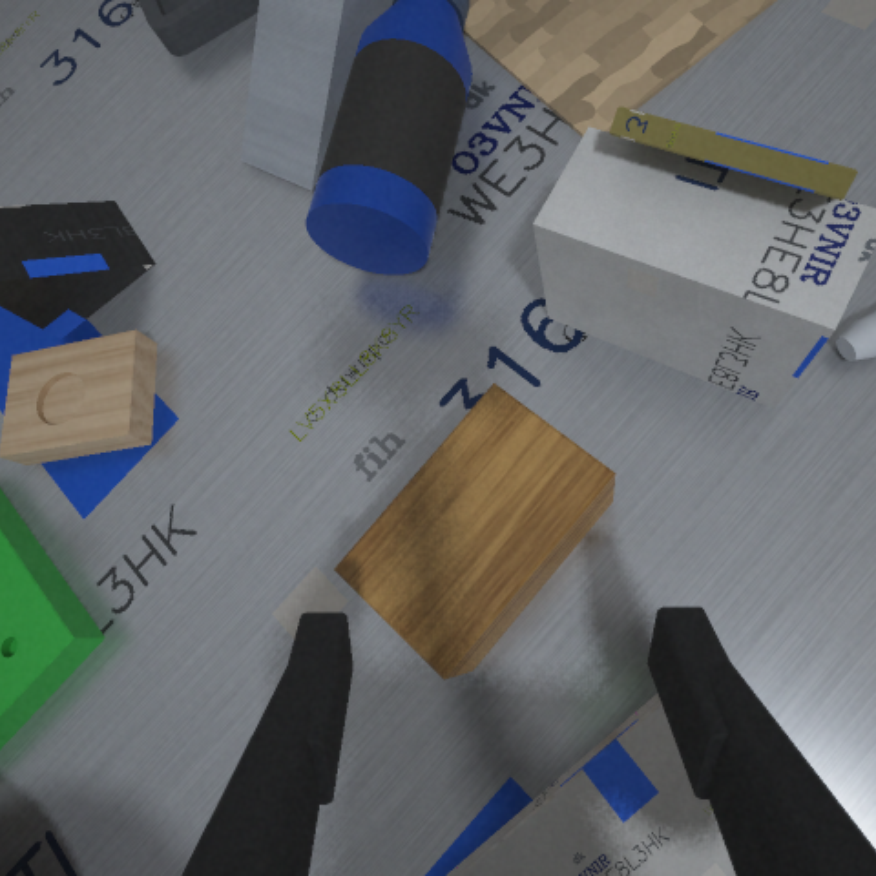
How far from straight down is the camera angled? 22°
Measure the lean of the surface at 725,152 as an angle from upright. 50°
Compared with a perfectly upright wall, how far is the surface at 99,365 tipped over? 90°
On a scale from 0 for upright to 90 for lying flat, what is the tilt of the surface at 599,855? 90°
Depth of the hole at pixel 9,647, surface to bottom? 4 millimeters
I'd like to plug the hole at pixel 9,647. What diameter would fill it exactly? 7 millimeters
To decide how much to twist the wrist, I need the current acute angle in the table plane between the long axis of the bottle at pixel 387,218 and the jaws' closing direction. 77°
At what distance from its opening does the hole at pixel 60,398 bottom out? 3 millimeters
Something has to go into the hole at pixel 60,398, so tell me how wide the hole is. 23 millimeters
